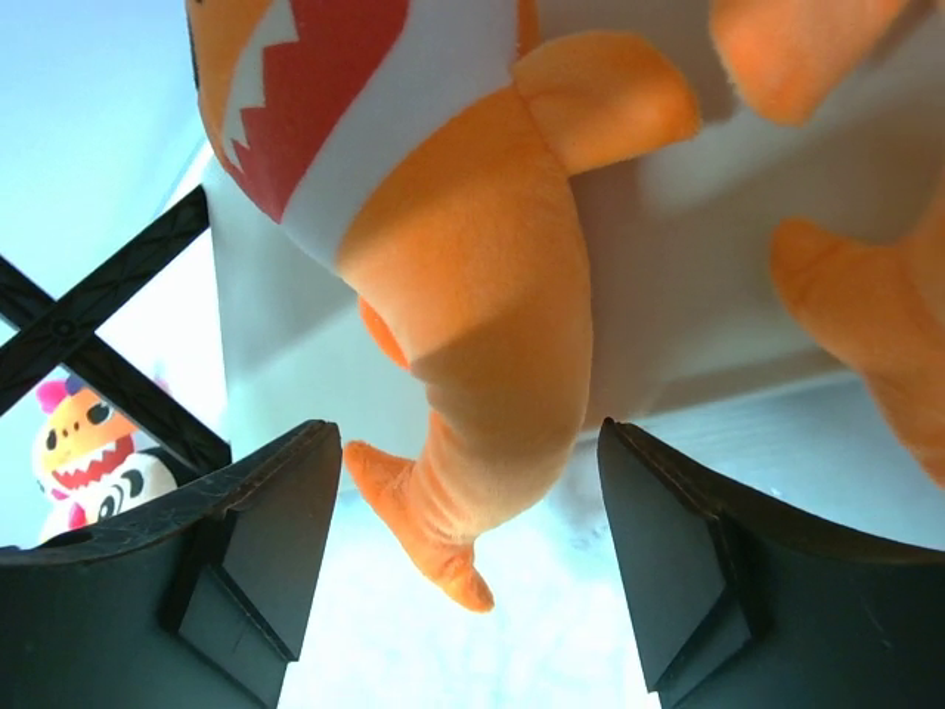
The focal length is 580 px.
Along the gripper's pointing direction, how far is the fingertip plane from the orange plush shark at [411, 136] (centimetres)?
about 2.6 centimeters

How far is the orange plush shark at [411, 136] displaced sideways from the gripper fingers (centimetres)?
0.9 centimeters left

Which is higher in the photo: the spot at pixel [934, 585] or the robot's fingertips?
the robot's fingertips

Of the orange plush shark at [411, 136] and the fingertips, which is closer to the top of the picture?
the orange plush shark at [411, 136]

